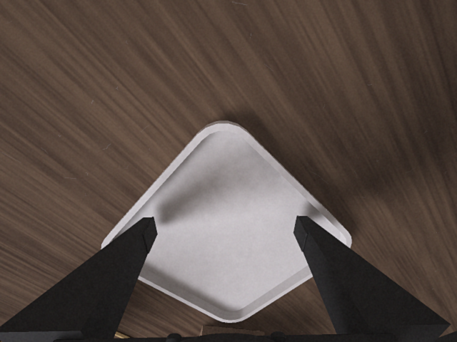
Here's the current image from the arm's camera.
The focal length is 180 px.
> If the end effector should aim straight at the tray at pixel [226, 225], what in-plane move is needed? Answer in a sentence.
That's 0.1 cm right and 0.7 cm down.
> Should the TCP slide left or right to align with the spot at pixel [278, 259]? Tell me briefly.
Looks like right.
> How far into the scene is the spot at pixel [278, 259], counting from the camera? Tell me briefly.
16.3 cm.
